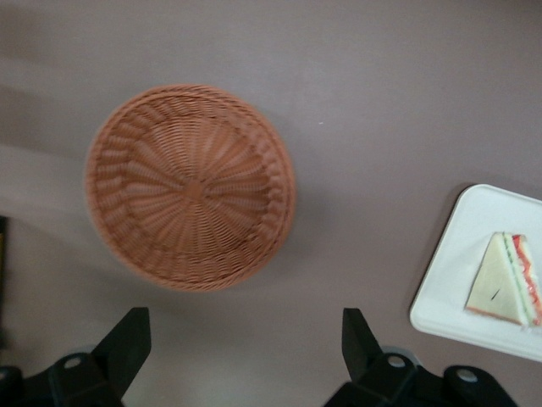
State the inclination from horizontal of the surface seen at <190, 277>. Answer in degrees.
57 degrees
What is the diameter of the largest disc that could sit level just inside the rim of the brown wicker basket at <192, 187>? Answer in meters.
0.274 m
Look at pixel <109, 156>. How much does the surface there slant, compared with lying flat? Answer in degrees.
57 degrees
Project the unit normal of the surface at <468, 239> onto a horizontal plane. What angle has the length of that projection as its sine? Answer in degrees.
1 degree
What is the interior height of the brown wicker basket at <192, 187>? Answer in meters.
0.042 m
